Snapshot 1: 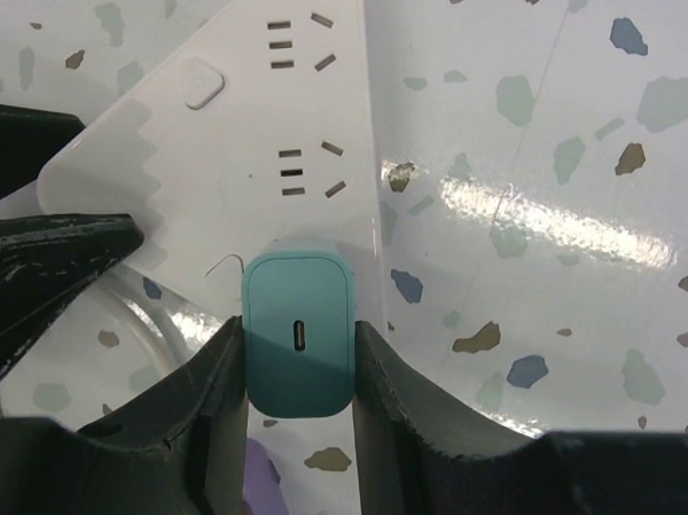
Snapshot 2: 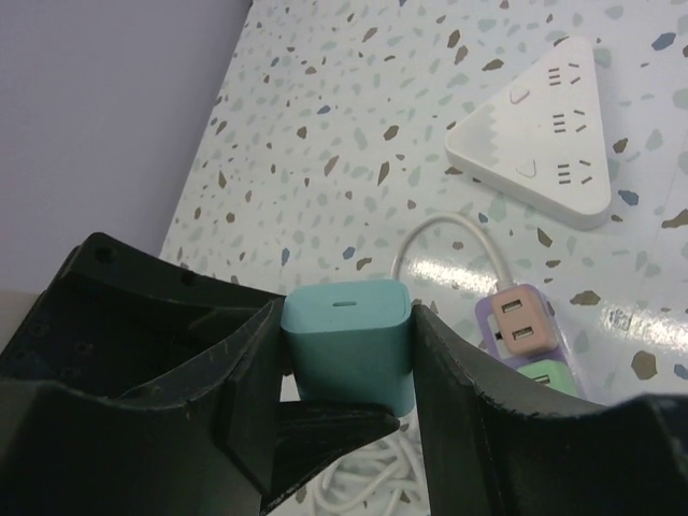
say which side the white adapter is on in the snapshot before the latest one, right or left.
left
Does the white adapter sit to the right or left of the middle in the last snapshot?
right
